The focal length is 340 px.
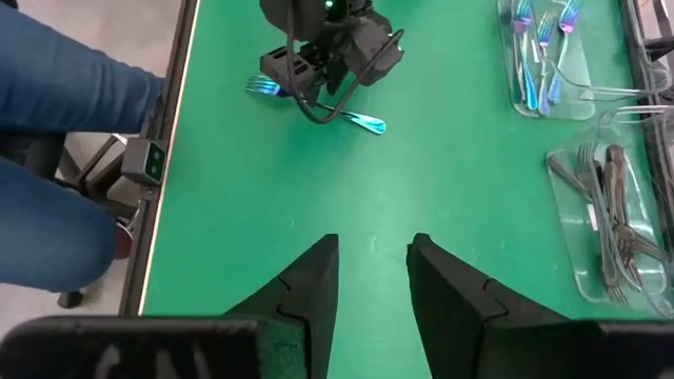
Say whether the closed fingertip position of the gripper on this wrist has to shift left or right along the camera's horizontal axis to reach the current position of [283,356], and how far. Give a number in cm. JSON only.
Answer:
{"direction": "left", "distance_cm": 1.8}

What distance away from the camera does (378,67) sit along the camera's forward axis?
370 mm

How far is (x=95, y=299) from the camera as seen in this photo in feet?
3.683

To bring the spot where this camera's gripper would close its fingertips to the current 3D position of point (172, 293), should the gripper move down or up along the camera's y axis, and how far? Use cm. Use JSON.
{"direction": "down", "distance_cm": 10.3}

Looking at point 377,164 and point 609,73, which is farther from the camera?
point 609,73

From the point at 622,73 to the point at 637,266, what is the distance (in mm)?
327

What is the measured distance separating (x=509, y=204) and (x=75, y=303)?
4.336 ft

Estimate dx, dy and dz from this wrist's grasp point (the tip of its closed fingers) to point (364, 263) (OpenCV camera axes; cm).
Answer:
(1.9, 7.6, 33.4)

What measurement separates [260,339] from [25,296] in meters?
1.526

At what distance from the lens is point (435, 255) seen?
87 mm

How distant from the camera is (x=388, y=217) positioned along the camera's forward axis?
462mm

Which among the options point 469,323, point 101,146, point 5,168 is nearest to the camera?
point 469,323

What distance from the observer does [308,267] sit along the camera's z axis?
7.9 cm

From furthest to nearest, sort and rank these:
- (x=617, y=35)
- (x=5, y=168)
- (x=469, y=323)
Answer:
(x=617, y=35)
(x=5, y=168)
(x=469, y=323)

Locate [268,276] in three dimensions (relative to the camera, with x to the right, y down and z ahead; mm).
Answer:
(-92, 106, 423)

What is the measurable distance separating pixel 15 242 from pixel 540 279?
0.772 metres

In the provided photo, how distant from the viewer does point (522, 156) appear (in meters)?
0.513

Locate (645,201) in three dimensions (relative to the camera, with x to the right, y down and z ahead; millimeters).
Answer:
(468, 17, 521)

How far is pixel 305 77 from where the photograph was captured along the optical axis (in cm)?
35.8

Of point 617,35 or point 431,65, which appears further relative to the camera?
point 617,35

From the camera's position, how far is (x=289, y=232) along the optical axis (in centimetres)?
43.9

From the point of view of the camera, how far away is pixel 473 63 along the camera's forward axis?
1.776 feet

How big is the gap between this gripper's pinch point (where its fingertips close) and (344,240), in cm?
34.0

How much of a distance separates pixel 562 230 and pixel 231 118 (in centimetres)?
49.8

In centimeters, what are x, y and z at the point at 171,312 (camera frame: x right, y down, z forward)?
(-20.1, 14.3, 39.8)

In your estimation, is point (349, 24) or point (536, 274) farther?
point (536, 274)

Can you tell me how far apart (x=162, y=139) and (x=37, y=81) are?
1.092 feet
